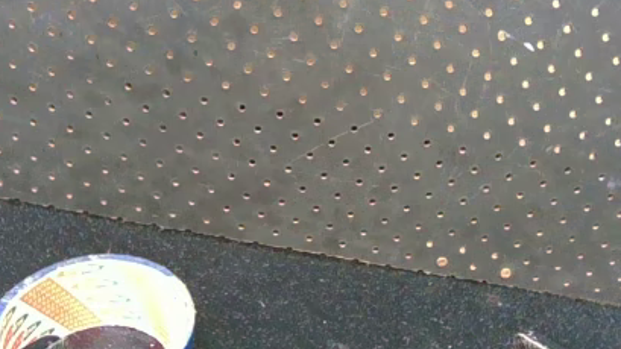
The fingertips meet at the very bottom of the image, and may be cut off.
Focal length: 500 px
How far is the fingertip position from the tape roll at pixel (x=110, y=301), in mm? 188 millimeters
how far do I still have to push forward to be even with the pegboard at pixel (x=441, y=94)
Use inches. 9.7 inches
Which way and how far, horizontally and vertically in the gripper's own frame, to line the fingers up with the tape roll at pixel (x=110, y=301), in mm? left: 98 millimeters / down: 99 millimeters
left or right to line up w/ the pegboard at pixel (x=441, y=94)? right
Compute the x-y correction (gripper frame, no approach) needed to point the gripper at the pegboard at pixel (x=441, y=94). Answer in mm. right: 93 millimeters / down: 25 millimeters
